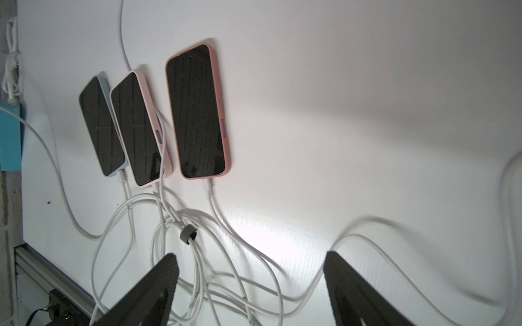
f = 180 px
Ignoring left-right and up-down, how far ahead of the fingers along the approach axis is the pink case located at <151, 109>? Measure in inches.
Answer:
approximately 8.1 in
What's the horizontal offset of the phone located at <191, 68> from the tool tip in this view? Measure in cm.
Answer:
left: 8.0 cm
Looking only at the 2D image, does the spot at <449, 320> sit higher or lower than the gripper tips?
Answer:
lower
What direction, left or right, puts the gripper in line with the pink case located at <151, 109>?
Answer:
left
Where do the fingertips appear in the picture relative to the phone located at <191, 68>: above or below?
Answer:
below
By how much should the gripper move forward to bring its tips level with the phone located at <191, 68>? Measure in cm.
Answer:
approximately 19.6 cm
